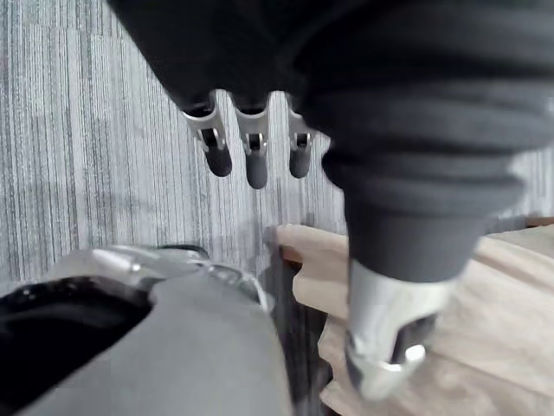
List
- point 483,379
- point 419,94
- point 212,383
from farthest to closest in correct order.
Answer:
point 483,379, point 212,383, point 419,94

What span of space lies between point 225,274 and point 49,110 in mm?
527

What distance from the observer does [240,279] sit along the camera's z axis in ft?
0.678

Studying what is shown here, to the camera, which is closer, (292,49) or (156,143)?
(292,49)

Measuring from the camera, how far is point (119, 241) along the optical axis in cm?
53.1

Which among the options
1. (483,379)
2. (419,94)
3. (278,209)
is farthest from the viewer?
(278,209)

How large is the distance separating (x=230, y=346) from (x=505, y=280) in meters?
0.292

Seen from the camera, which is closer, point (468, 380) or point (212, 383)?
point (212, 383)

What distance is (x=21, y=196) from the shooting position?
46.1 cm

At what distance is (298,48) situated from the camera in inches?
2.37

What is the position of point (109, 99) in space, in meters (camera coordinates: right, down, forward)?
(-0.341, -0.229, 0.512)

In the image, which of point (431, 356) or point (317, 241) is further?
point (317, 241)

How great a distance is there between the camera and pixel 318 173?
2.462 feet

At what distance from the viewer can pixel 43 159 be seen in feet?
1.552

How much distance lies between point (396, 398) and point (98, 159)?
62.2 centimetres

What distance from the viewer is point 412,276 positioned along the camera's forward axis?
69 mm

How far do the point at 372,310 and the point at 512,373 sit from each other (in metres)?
0.263

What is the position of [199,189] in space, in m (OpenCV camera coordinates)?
(-0.193, -0.063, 0.598)

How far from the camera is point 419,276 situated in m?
0.069

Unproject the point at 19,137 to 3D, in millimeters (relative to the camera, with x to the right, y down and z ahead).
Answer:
(-464, -140, 456)

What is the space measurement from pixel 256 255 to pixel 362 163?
62.8cm

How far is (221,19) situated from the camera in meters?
0.061

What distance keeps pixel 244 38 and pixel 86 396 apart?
0.116 meters
